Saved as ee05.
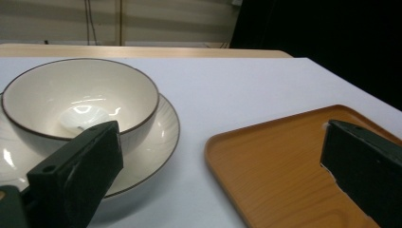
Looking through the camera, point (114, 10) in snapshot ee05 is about 124.8 cm away.
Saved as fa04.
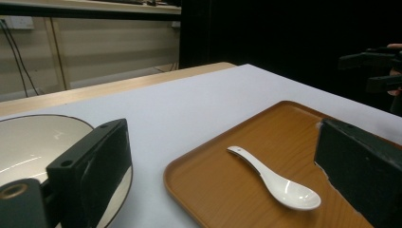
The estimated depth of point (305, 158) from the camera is 31.5 cm.
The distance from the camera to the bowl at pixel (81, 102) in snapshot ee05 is 21.0 cm.
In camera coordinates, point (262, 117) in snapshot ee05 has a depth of 34.4 cm.
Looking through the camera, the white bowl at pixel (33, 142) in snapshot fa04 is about 19.7 cm away.
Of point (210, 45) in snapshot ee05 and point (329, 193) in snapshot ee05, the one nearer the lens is point (329, 193) in snapshot ee05.
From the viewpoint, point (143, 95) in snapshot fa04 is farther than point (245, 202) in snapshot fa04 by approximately 19.7 cm.
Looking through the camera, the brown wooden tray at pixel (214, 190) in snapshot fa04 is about 24.1 cm away.
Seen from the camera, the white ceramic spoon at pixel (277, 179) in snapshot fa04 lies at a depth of 25.1 cm.
